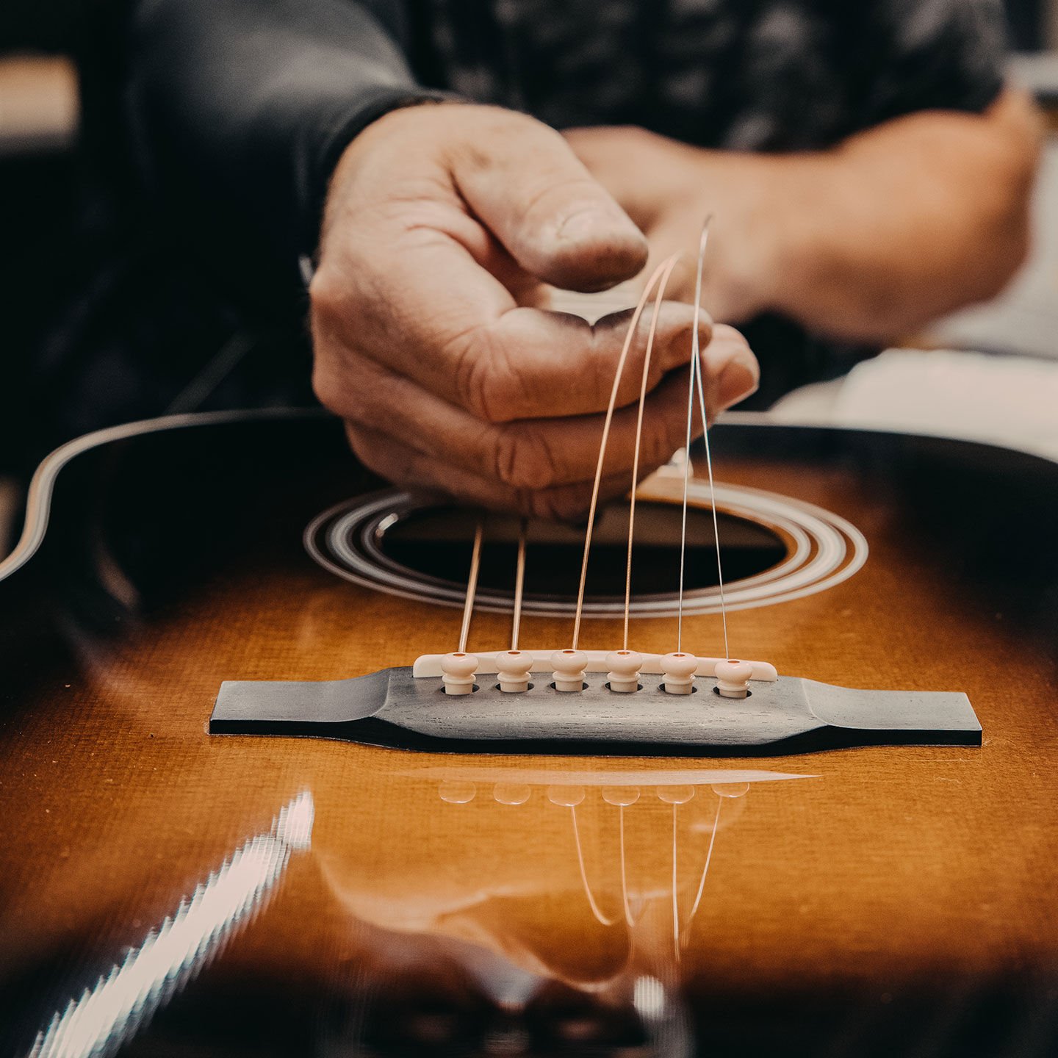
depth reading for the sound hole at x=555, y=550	408 mm.
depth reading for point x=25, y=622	356 mm.
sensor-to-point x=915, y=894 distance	267 mm.
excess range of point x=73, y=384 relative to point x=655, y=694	264 mm.
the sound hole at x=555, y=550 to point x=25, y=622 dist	125 mm.
